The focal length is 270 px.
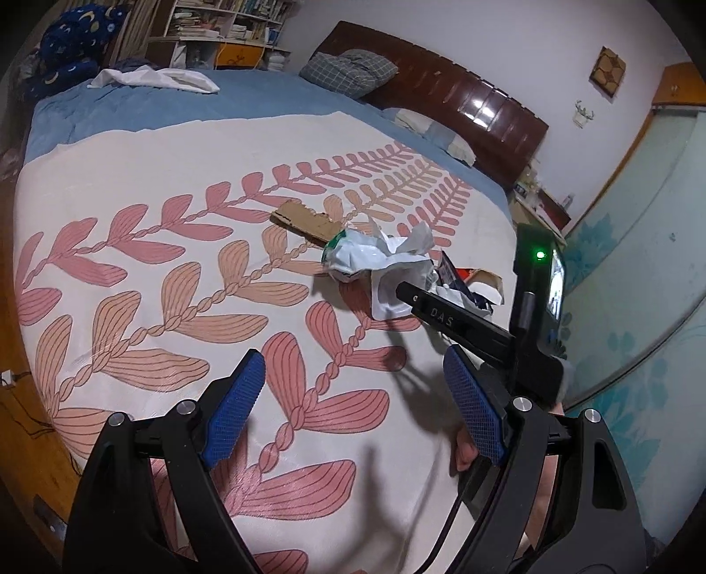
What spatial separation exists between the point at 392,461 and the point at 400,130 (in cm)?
153.9

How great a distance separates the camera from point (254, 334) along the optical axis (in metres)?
0.208

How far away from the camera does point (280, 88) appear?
1.090m

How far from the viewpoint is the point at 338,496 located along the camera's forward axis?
0.134 metres

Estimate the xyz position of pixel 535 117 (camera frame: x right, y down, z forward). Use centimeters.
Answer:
(131.9, -121.3, 135.3)

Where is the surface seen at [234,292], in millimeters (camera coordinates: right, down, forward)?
(-108, 6, 236)

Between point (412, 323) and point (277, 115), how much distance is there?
81.2cm

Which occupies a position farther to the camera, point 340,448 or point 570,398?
point 570,398

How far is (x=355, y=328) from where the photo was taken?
0.272 meters

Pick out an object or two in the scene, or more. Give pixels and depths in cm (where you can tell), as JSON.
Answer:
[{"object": "white cloth", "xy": [155, 80]}, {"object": "leaf-patterned bedspread", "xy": [177, 247], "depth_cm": 23.8}, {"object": "dark wooden headboard", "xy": [463, 102], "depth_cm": 151.6}]

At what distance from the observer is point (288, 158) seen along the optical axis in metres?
0.504

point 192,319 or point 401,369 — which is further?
point 401,369

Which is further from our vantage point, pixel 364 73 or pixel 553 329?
pixel 364 73

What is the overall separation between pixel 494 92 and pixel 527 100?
0.876 ft

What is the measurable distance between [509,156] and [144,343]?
209.9cm

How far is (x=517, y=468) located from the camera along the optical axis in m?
0.047

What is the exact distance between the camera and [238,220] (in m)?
0.317

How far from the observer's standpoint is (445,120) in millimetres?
1608
